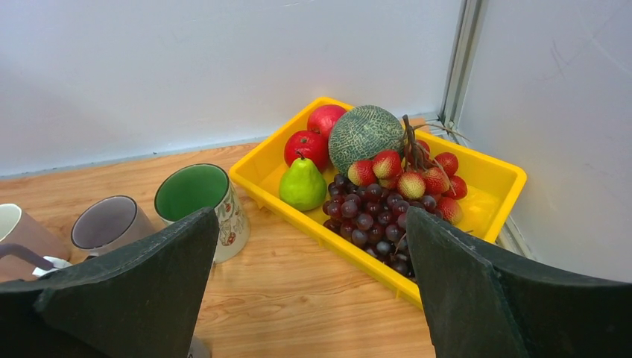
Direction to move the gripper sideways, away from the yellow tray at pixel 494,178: left.
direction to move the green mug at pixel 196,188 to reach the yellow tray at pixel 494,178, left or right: right
